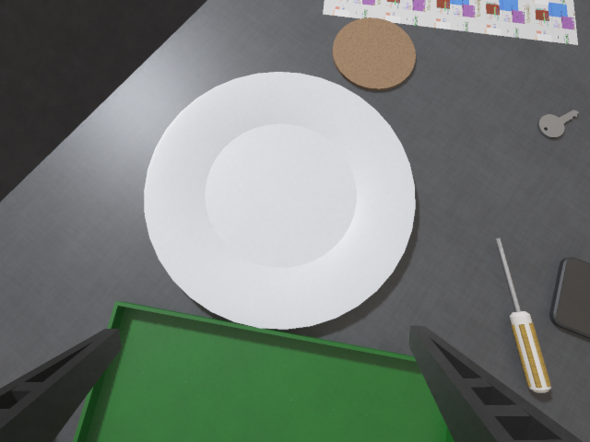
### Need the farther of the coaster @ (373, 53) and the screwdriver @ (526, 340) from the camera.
coaster

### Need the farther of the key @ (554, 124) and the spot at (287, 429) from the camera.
key @ (554, 124)

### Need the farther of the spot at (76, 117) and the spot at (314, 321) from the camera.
spot at (76, 117)

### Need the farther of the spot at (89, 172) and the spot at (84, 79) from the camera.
spot at (84, 79)

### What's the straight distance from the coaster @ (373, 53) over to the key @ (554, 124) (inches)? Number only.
8.2

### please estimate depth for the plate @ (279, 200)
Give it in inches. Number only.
13.8

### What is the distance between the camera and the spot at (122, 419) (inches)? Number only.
11.8

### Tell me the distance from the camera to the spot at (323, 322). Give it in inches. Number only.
12.9

